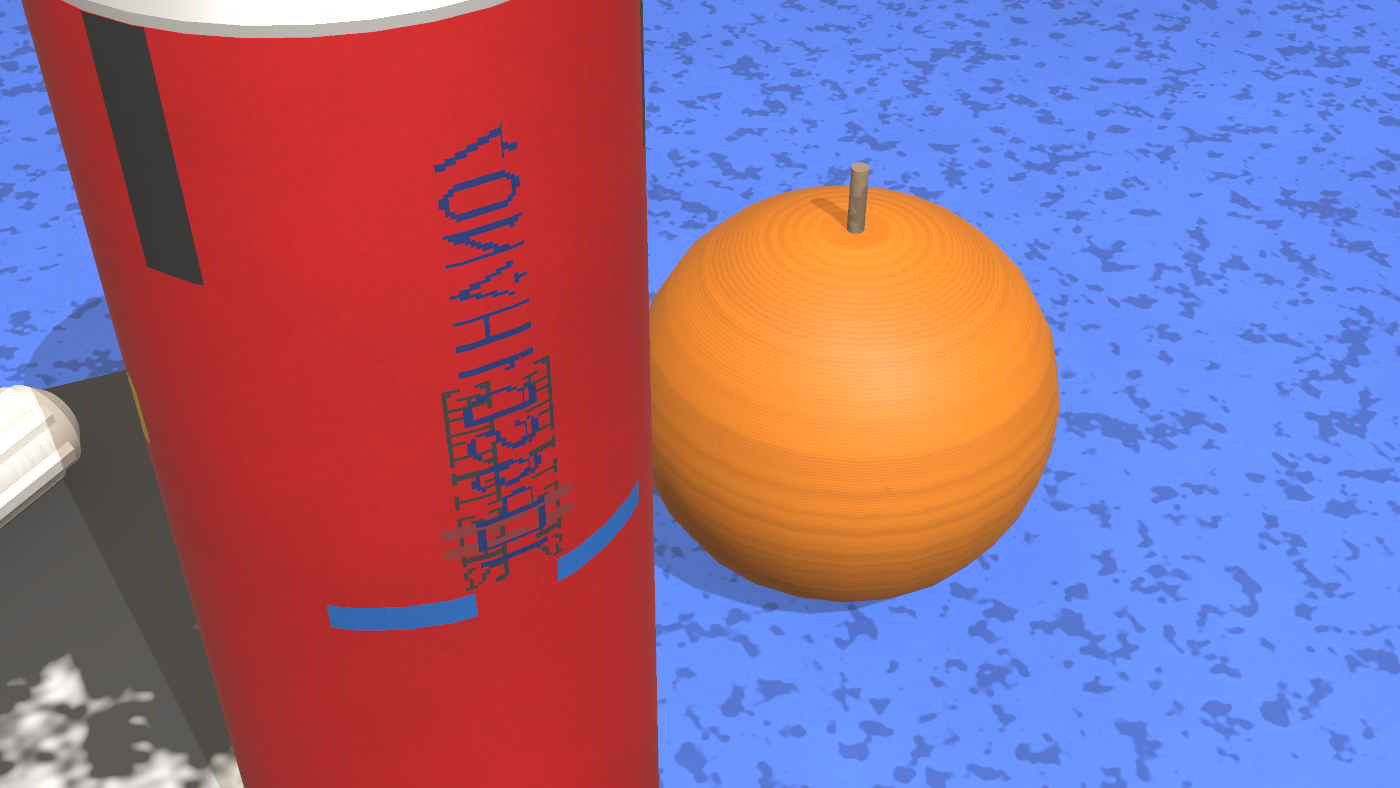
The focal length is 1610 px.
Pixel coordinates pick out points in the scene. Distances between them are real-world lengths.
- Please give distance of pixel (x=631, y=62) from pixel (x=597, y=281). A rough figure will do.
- 2 centimeters.
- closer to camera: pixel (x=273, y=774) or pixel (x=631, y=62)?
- Pixel (x=631, y=62).
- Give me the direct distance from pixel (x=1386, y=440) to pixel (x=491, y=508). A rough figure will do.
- 19 centimeters.
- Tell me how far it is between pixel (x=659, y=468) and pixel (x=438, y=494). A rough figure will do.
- 9 centimeters.
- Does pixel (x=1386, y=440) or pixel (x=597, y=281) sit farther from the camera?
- Pixel (x=1386, y=440).
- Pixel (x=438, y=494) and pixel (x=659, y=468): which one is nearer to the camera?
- Pixel (x=438, y=494).
